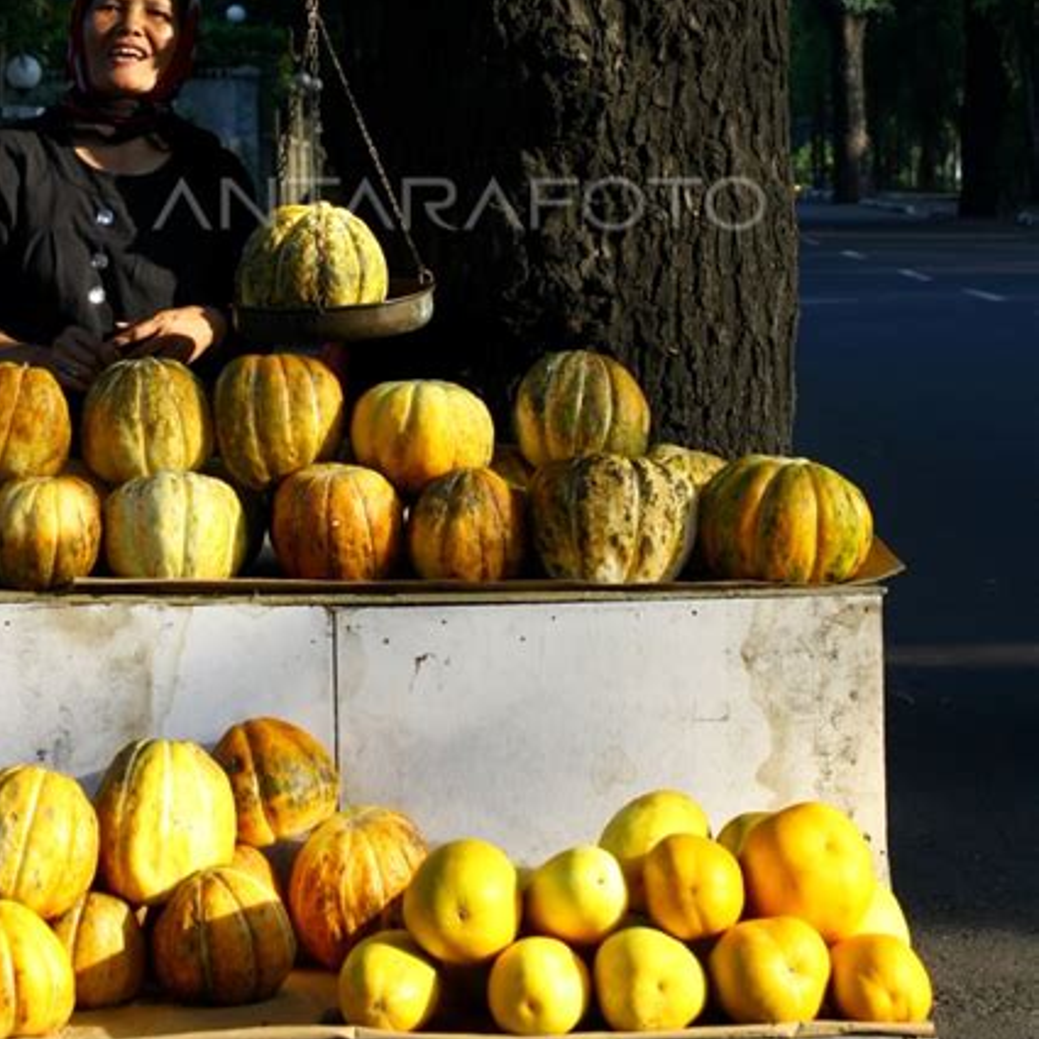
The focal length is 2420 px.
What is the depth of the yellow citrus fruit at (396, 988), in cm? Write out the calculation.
Opposite edges: (337, 983), (441, 983)
Physical size ≈ 14.6 cm
Size in pixels = 441 − 337 = 104 px
Depth = focal length × physical size ÷ size in pixels = 2420 × 14.6 ÷ 104 = 339.7 cm
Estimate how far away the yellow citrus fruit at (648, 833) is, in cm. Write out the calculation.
Opposite edges: (624, 875), (698, 803)
Physical size ≈ 15.3 cm
Size in pixels = √((698 − 624)² + (875 − 803)²) = 103 px
Depth = focal length × physical size ÷ size in pixels = 2420 × 15.3 ÷ 103 = 359.5 cm
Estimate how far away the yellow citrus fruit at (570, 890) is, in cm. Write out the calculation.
Opposite edges: (525, 897), (629, 897)
Physical size ≈ 15.1 cm
Size in pixels = 629 − 525 = 104 px
Depth = focal length × physical size ÷ size in pixels = 2420 × 15.1 ÷ 104 = 351.4 cm
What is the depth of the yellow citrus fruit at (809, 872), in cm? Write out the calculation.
Opposite edges: (826, 804), (827, 940)
Physical size ≈ 19.7 cm
Size in pixels = √((827 − 826)² + (940 − 804)²) = 136 px
Depth = focal length × physical size ÷ size in pixels = 2420 × 19.7 ÷ 136 = 350.5 cm
